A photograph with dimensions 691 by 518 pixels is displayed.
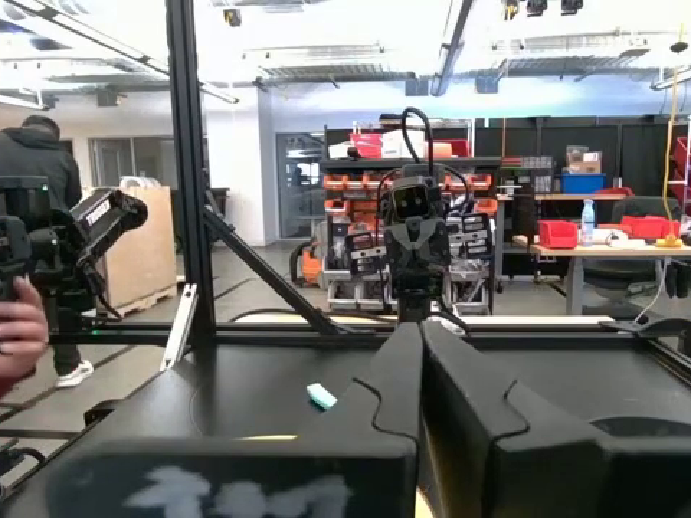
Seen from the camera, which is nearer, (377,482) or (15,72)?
(377,482)

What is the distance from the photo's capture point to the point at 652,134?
381.1cm

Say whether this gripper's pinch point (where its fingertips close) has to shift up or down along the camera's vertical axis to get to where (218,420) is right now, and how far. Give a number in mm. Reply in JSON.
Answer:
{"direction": "down", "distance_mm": 169}

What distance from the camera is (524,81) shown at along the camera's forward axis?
480.1cm

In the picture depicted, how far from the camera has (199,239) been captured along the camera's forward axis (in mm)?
771

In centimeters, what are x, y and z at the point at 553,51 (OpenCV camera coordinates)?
(210.6, -210.5, 458.8)

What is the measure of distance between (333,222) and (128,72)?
377.5 centimetres

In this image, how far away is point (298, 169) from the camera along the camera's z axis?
212.32 inches

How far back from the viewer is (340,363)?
70.3 centimetres

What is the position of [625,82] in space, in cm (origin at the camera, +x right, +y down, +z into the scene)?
(287.9, -181.4, 461.1)

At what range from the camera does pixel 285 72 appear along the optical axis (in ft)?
16.86

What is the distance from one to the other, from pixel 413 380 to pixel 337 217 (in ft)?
8.21

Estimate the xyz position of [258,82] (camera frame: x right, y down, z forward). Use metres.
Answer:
(-0.980, -1.999, 5.347)

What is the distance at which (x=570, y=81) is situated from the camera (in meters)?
4.71

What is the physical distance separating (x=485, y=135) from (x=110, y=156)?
13.153 ft

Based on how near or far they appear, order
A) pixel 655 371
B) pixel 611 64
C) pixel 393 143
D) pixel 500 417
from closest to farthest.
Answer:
pixel 500 417, pixel 655 371, pixel 393 143, pixel 611 64

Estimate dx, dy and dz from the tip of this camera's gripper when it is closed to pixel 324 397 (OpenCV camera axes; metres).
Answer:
(-0.041, 0.149, 0.457)

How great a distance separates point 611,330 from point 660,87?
16.375 feet

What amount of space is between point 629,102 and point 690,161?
1.77 metres

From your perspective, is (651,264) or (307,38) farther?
(307,38)

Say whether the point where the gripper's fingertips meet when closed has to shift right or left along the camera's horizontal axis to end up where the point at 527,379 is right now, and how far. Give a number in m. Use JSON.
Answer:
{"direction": "right", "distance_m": 0.233}

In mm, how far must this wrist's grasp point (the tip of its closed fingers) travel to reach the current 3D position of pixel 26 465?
523

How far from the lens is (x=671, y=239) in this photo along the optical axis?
2.36m

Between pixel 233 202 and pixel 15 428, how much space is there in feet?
12.00

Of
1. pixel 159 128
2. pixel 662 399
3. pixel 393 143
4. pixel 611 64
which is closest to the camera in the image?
pixel 662 399

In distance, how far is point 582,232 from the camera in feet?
7.98

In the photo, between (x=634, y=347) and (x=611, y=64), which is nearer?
(x=634, y=347)
